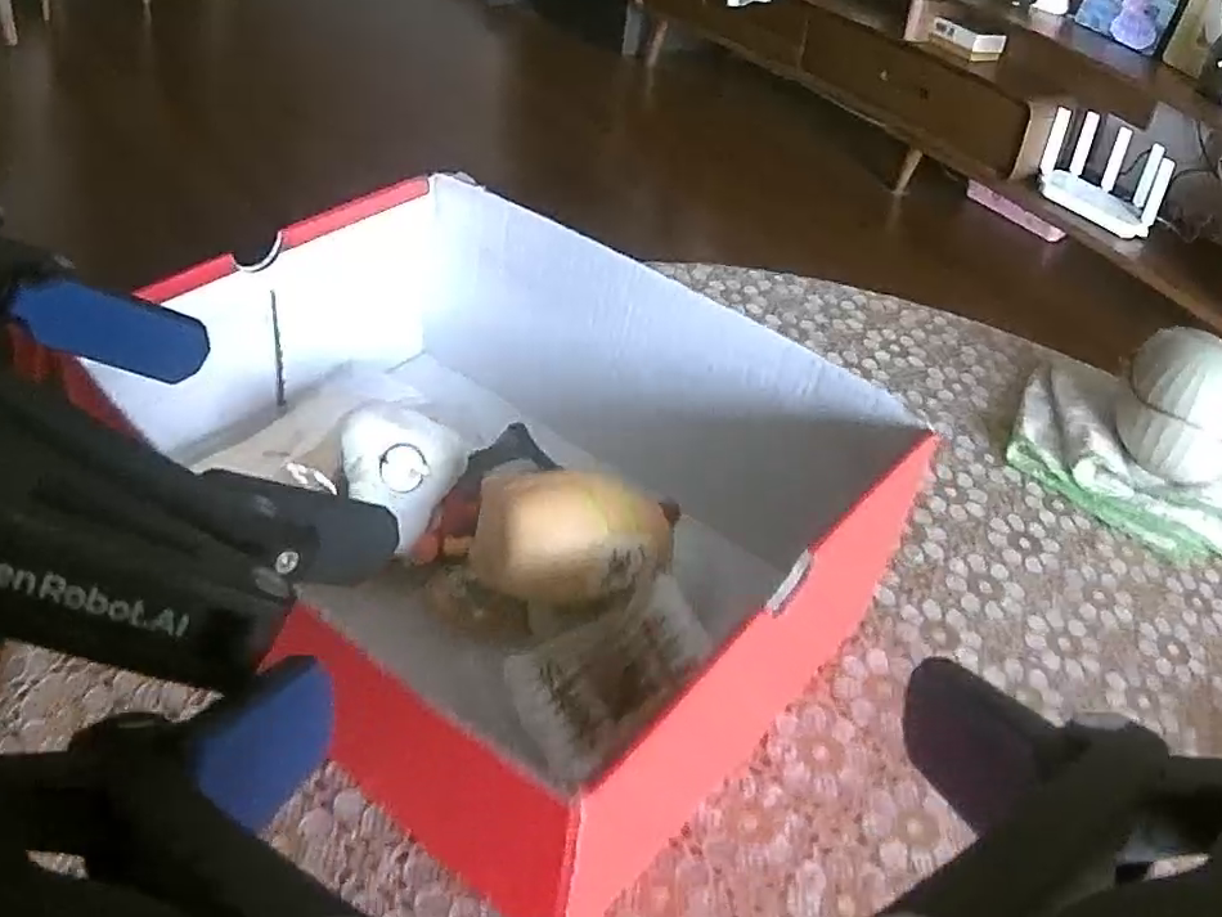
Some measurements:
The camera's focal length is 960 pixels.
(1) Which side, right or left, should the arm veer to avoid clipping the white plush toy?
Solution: right
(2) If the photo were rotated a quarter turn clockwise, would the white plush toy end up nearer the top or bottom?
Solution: top
